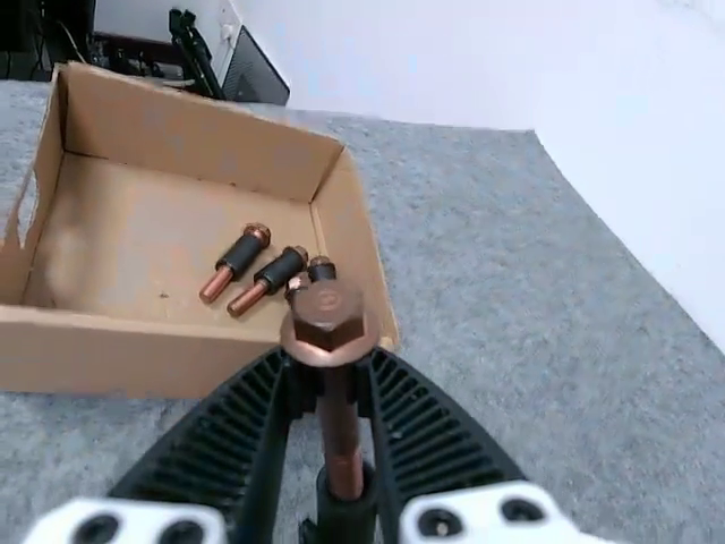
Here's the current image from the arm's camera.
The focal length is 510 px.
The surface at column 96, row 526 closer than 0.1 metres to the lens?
Yep
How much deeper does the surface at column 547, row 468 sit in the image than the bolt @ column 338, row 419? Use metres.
0.210 metres
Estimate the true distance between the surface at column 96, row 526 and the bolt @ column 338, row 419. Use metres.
0.065 metres
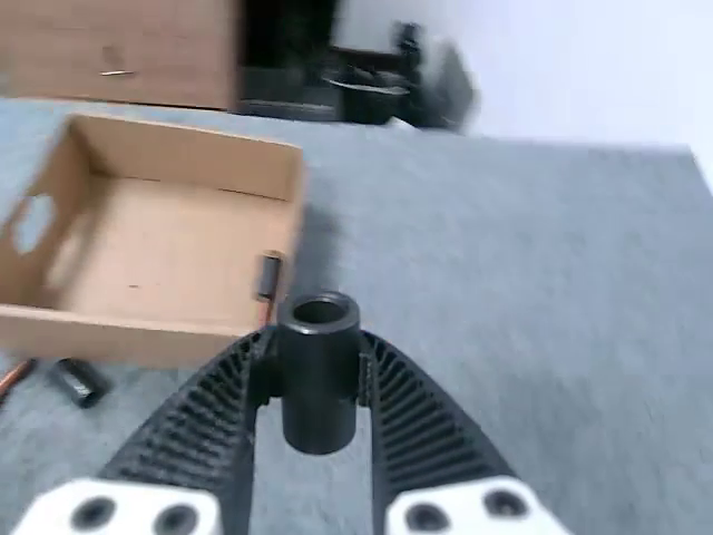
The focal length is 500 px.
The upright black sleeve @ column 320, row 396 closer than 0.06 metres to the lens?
Nope
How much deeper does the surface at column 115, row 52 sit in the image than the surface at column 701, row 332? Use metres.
0.547 metres
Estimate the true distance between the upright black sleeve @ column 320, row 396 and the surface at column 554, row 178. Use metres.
0.475 metres
